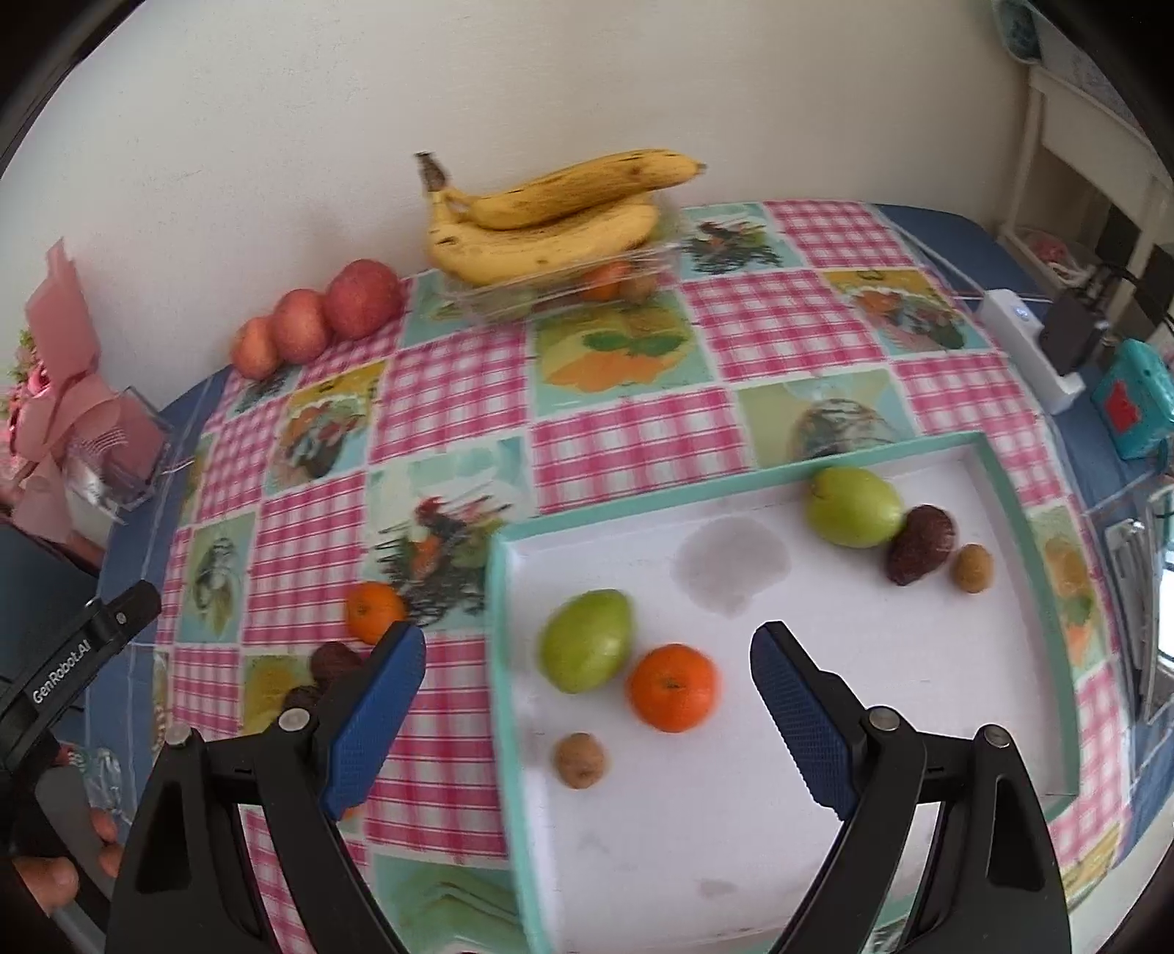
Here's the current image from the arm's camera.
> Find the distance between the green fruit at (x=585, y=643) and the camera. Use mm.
182
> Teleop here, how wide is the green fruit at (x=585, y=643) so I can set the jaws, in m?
0.039
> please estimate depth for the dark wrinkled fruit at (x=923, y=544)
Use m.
0.171
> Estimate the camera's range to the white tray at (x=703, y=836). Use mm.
160
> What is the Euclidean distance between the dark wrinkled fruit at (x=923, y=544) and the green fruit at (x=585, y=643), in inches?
6.6
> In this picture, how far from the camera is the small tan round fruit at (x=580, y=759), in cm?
17.1
